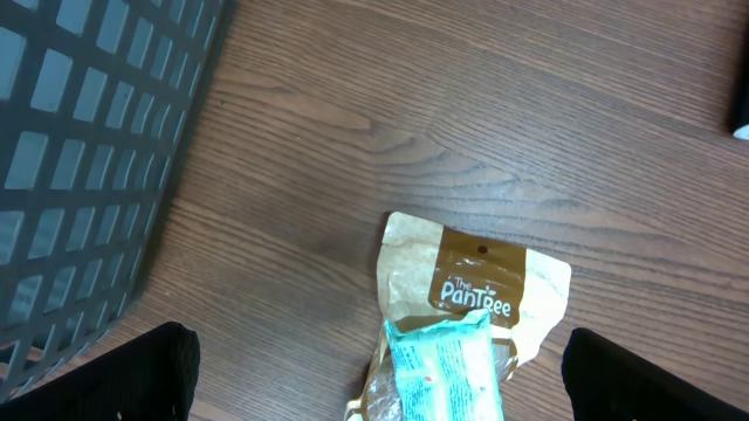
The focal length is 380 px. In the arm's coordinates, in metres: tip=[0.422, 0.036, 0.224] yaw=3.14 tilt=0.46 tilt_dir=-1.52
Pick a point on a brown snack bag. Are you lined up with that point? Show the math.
Brown snack bag: pixel (480, 287)
Where the gripper would land: (381, 254)
Error right in the picture ≈ 0.074 m
Error up in the picture ≈ -0.022 m
Picture right, in the arm's axes = (cos(yaw), sin(yaw)) = (cos(3.14), sin(3.14)) = (-1.000, 0.002)
Picture up, in the arm's axes = (-sin(yaw), cos(yaw)) = (-0.002, -1.000)
Move = error right · picture right + error up · picture up = 0.074 · (-1.000, 0.002) + (-0.022) · (-0.002, -1.000) = (-0.074, 0.022) m
Target = tip + move = (0.422, 0.036) + (-0.074, 0.022) = (0.348, 0.058) m
Length of the move = √((-0.074)² + 0.022²) = 0.077 m
Lined up (within 0.02 m)? 0.077 ≥ 0.02, so no
